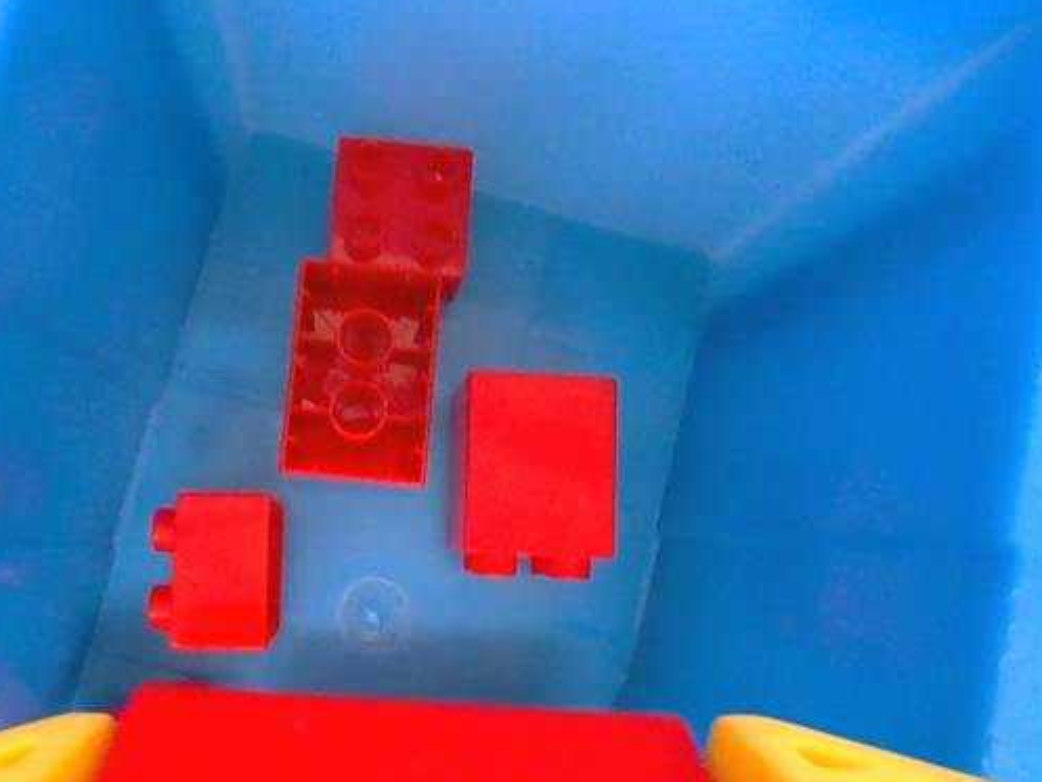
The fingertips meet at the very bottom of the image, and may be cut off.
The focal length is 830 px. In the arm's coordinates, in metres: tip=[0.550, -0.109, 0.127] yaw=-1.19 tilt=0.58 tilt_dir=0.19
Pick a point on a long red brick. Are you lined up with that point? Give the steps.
Long red brick: at (407, 774)
Spot straight below the gripper: (411, 755)
Error right in the picture ≈ -0.002 m
Error up in the picture ≈ 0.001 m
Picture right, in the arm's axes = (cos(yaw), sin(yaw)) = (cos(-1.19), sin(-1.19)) = (0.372, -0.928)
Picture up, in the arm's axes = (-sin(yaw), cos(yaw)) = (0.928, 0.372)
Move = error right · picture right + error up · picture up = -0.002 · (0.372, -0.928) + 0.001 · (0.928, 0.372) = (0.000, 0.002) m
Goal = tip + move = (0.550, -0.109) + (0.000, 0.002) = (0.550, -0.107) m
Distance to move = √(0.000² + 0.002²) = 0.002 m
Lined up (within 0.02 m)? 0.002 < 0.02, so yes
